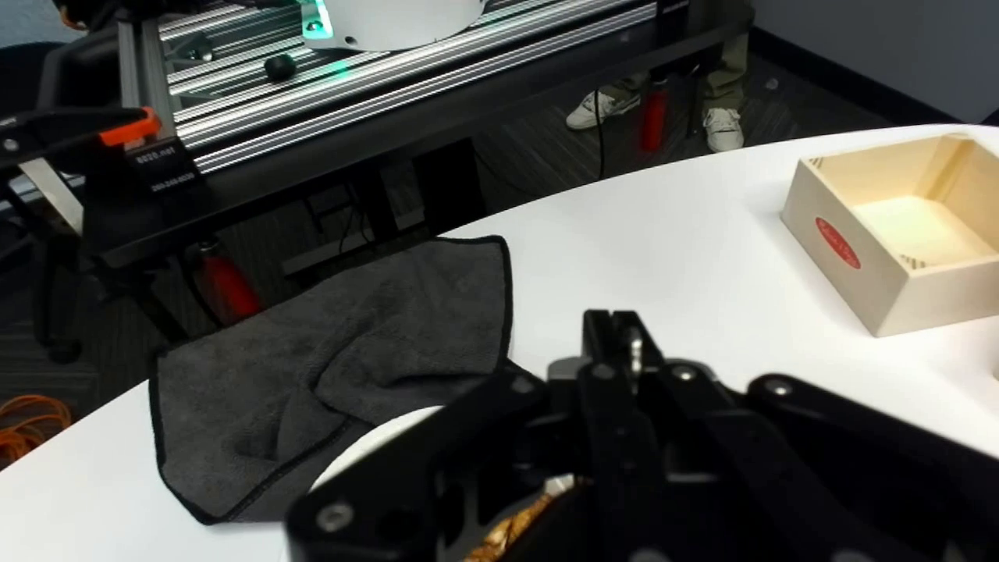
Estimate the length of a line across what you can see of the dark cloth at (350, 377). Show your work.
Actual span ≈ 25.9 cm
Opposite edges: (158, 464), (511, 305)
Apparent span = √((511 − 158)² + (464 − 305)²) = 387 px
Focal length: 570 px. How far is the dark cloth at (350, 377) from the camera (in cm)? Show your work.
Distance = focal length × actual span / apparent span = 570 × 25.9 / 387 = 38.1 cm
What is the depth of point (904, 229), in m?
0.452
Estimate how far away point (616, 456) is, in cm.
9.2
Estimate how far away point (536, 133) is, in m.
2.021
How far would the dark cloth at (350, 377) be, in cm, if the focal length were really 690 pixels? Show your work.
Distance = focal length × actual span / apparent span = 690 × 25.9 / 387 = 46.2 cm
